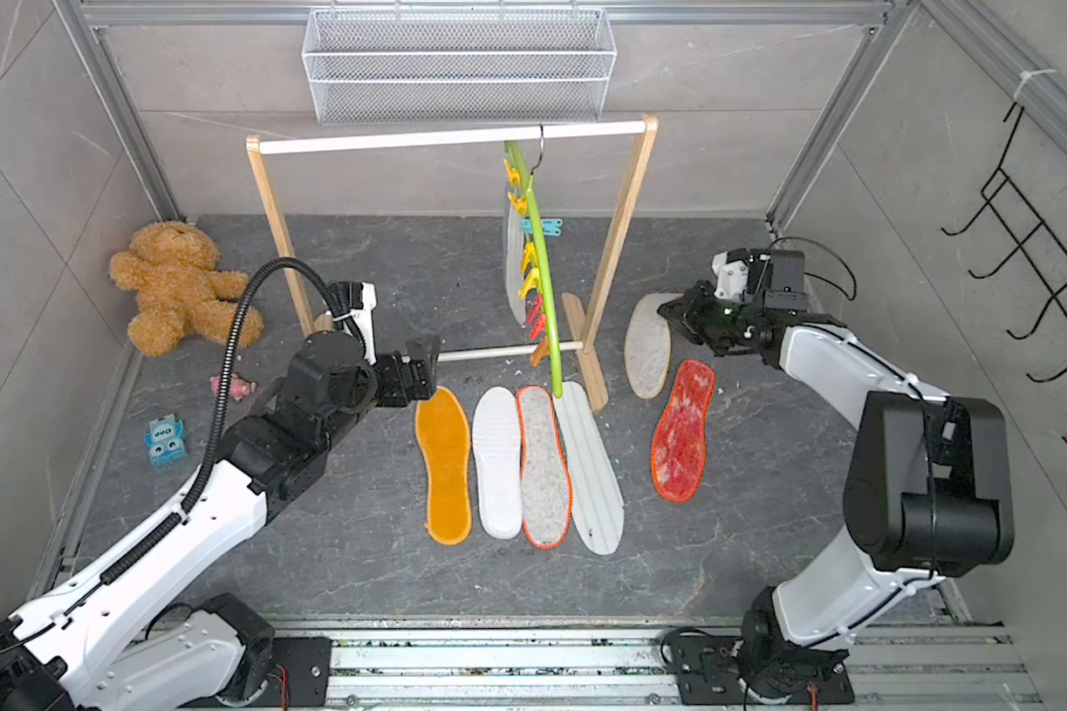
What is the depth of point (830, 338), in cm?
64.3
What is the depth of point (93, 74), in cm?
98.7
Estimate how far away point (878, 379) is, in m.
0.549
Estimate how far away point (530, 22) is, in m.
0.935
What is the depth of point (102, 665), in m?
0.429
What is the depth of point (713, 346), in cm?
87.1
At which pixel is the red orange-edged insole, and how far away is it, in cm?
(680, 435), 94.6 cm
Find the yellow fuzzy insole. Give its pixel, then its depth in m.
(444, 439), 0.942 m
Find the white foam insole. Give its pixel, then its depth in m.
(500, 468), 0.906 m
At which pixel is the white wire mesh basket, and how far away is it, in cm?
(381, 77), 95.1 cm
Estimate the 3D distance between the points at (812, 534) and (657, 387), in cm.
27.7
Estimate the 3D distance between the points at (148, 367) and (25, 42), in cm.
50.2
